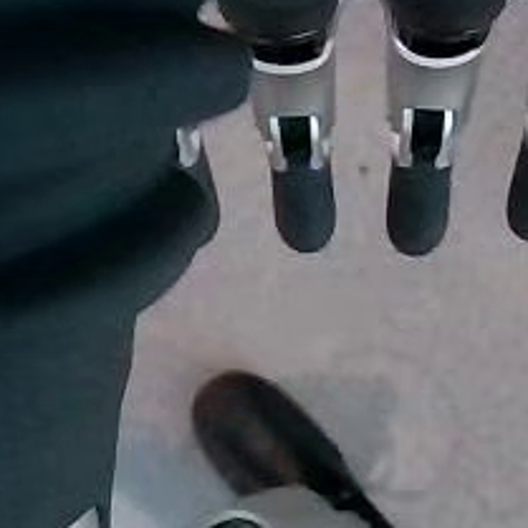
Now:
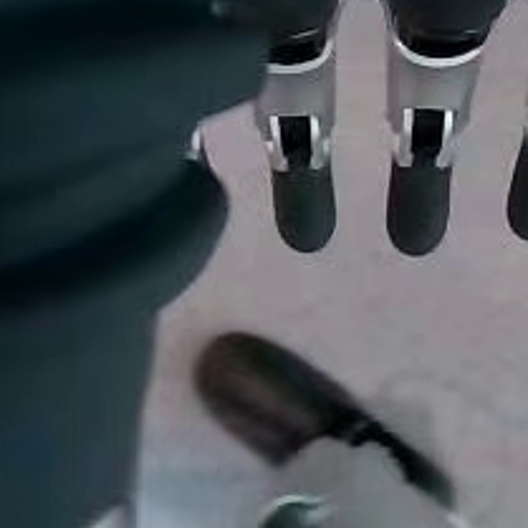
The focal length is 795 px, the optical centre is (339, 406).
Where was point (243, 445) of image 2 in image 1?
[222, 482]
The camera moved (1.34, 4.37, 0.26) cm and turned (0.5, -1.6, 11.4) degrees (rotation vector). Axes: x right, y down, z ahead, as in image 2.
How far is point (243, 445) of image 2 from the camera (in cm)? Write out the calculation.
Same point in image 1: (222, 482)
Lens distortion: small
With the camera's turn undone = (222, 482) rotated by (-0.5, 1.6, -11.4) degrees = (262, 508)
Shift in y = 508 - 445 = 63 px
Pixels from centre = 508 - 406 = 102 px
Depth = (focal length × move down - pixels from centre × move ahead) / shift = (795 × 4.37 - 102 × 0.26) / 63 = (3474.15 - 26.52) / 63 = 3447.63 / 63 = 54.7 cm
